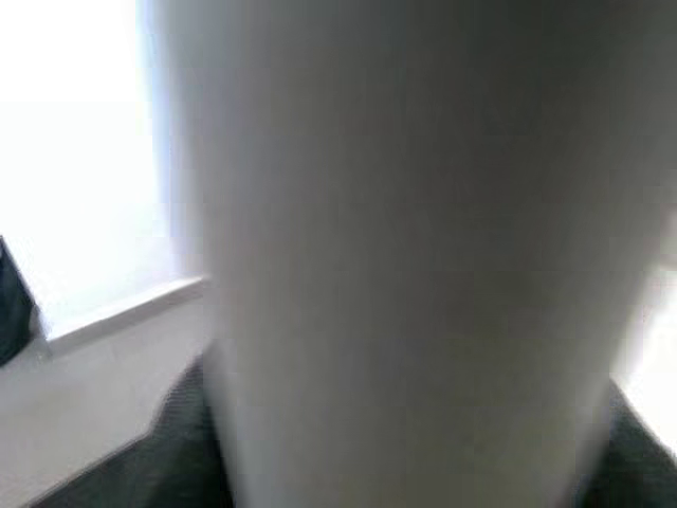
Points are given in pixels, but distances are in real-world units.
As the crow flies, pixel (408, 459) to pixel (357, 280) is 3.2 cm.
The distance from the camera to pixel (280, 349) is 6.1 cm.
The estimated depth of pixel (273, 466) from the camera is 7.2 cm.
Straight-line distance, pixel (517, 385) to pixel (444, 156): 3.5 cm.
The z-distance from the camera to pixel (357, 280) is 5.3 cm.
Along the camera's viewing axis, pixel (408, 459) is 6.5 cm out.
The distance between the lens and pixel (402, 451) is 6.5 cm.
